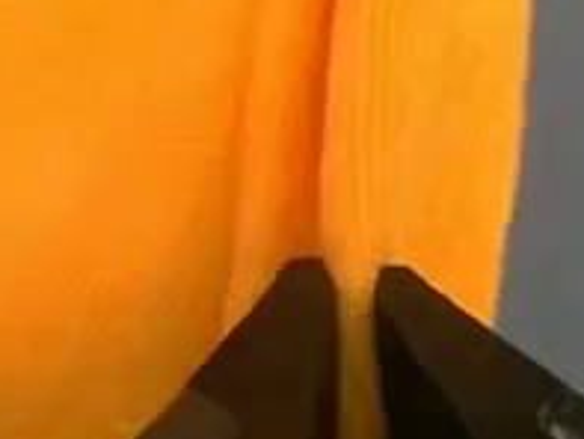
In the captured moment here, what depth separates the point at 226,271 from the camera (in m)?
0.12

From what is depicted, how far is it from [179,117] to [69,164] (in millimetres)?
15

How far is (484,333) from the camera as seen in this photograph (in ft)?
0.29

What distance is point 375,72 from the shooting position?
0.12 meters

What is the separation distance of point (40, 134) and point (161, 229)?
18mm

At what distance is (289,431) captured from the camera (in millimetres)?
69

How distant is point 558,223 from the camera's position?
0.489 ft

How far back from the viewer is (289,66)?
0.12m

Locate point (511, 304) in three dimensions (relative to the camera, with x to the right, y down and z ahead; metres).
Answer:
(0.032, 0.012, 0.143)

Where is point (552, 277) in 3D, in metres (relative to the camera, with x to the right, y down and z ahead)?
(0.039, 0.008, 0.147)

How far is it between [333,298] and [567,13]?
8.1 centimetres

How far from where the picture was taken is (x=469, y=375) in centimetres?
7.9

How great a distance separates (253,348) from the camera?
0.274 feet

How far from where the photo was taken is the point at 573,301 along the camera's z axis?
5.87 inches

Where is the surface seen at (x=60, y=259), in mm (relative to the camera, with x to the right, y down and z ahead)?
(-27, 4, 110)

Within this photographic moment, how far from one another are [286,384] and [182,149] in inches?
1.88
